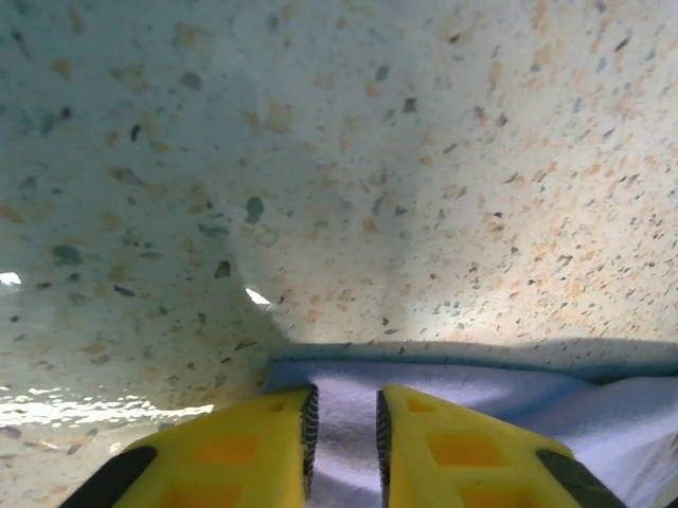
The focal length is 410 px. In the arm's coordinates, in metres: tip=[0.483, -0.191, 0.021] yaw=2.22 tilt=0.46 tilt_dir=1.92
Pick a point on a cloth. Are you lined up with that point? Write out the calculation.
Cloth: at (618, 425)
Spot straight below the gripper: (336, 390)
Error right in the picture ≈ 0.108 m
Error up in the picture ≈ -0.062 m
Picture right, in the arm's axes = (cos(yaw), sin(yaw)) = (cos(2.22), sin(2.22)) = (-0.605, 0.797)
Picture up, in the arm's axes = (-sin(yaw), cos(yaw)) = (-0.797, -0.605)
Move = error right * picture right + error up * picture up = 0.108 * (-0.605, 0.797) + (-0.062) * (-0.797, -0.605) = (-0.016, 0.124) m
Target = tip + move = (0.483, -0.191) + (-0.016, 0.124) = (0.467, -0.067) m
Length of the move = sqrt((-0.016)^2 + 0.124^2) = 0.125 m
Lined up (within 0.02 m)? 0.125 >= 0.02, so no
